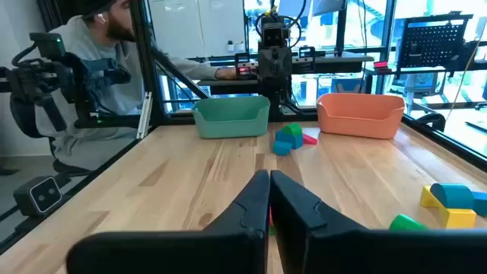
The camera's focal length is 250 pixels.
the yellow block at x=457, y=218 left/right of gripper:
right
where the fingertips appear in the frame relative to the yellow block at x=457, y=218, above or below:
above
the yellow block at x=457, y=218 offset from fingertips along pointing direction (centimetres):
15.1
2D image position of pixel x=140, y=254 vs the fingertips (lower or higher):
lower
